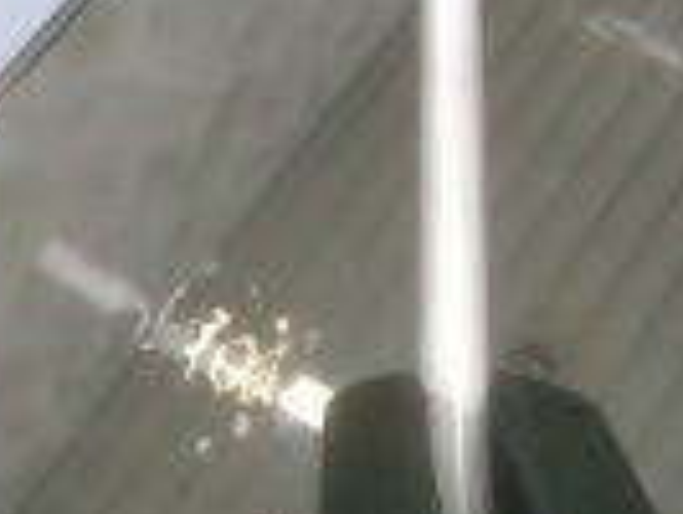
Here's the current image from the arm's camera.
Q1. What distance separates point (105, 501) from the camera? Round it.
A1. approx. 9 inches

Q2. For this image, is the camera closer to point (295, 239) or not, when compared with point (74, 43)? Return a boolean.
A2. false

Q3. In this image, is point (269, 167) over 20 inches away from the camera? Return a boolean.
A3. false

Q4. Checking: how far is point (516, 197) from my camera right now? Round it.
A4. approx. 9 inches

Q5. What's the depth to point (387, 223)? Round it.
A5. approx. 10 inches

